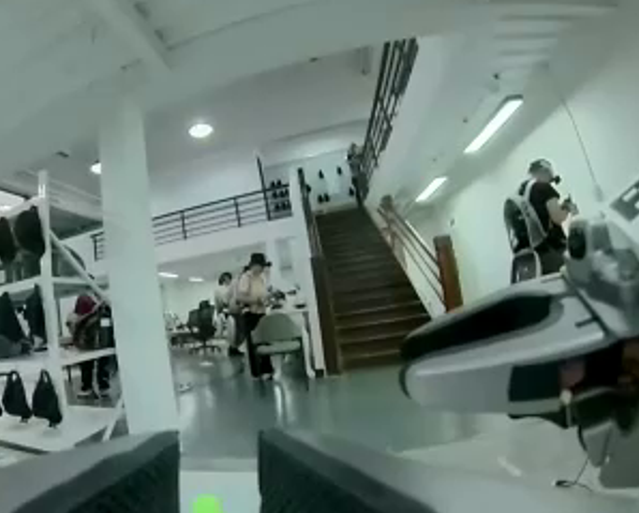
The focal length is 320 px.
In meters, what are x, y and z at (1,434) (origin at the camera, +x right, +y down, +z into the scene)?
(-1.655, 0.995, 1.035)

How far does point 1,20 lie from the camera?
3.195ft

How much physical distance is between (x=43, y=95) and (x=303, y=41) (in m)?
1.846

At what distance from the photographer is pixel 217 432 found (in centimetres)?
211.0

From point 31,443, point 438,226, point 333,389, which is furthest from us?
point 438,226

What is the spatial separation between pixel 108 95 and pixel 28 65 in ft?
1.901

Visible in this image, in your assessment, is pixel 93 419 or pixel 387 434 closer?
pixel 93 419

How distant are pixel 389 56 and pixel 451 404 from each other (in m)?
4.487

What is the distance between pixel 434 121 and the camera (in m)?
3.516

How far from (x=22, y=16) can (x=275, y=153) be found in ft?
18.951

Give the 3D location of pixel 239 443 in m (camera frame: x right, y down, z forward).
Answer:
(-0.479, 1.259, 1.925)

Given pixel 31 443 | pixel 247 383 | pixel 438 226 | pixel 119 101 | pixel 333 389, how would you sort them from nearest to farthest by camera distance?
1. pixel 31 443
2. pixel 119 101
3. pixel 333 389
4. pixel 247 383
5. pixel 438 226

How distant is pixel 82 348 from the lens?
1.499 m

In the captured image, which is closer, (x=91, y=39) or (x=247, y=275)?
(x=91, y=39)

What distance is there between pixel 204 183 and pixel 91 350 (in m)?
5.761

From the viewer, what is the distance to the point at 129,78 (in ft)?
5.801

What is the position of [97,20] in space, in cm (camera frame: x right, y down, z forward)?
(-114.6, -140.5, 132.5)

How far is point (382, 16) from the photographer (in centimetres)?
180.6

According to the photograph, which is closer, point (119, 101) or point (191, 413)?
point (119, 101)

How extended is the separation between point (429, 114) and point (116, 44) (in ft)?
9.695

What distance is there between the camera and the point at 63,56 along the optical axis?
1431 millimetres

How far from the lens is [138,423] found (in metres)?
1.505

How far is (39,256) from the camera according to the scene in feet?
3.735
